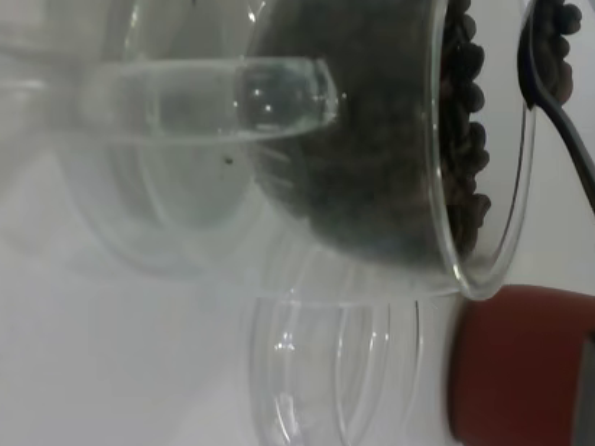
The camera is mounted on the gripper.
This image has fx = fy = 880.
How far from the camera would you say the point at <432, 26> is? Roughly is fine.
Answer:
Approximately 17 cm.
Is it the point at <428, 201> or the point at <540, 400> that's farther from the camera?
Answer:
The point at <540, 400>.
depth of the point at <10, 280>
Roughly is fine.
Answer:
Approximately 18 cm.
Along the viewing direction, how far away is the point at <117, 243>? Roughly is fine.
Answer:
Approximately 21 cm.
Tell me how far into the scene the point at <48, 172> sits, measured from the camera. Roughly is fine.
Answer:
Approximately 19 cm.
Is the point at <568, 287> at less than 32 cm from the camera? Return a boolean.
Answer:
False
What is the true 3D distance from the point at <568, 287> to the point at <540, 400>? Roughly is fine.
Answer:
Approximately 36 cm.
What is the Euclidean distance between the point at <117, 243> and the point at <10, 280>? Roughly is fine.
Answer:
Approximately 3 cm.
